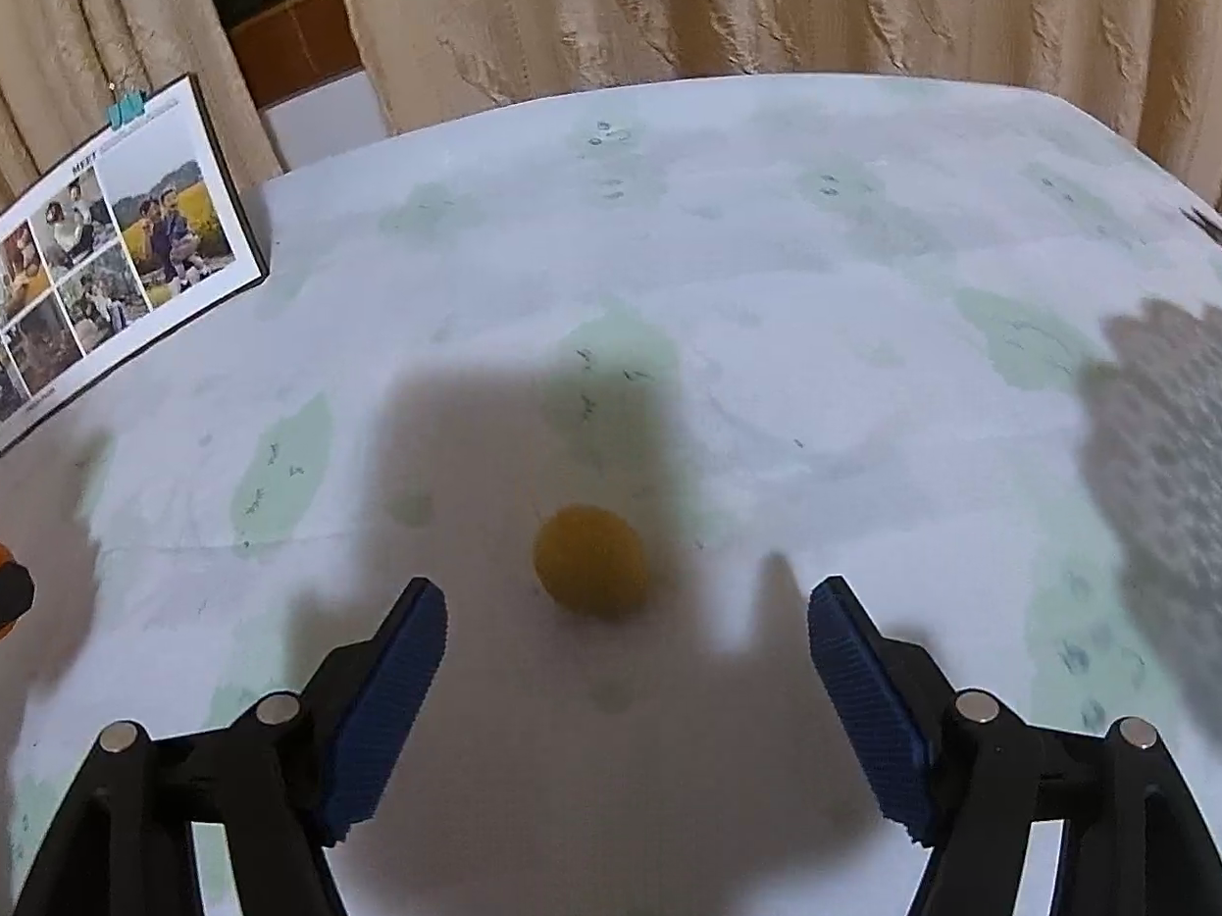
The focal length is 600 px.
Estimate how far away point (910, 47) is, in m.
0.450
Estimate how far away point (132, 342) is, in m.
0.285
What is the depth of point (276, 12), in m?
0.468
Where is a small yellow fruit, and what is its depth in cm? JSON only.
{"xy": [588, 561], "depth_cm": 12.9}
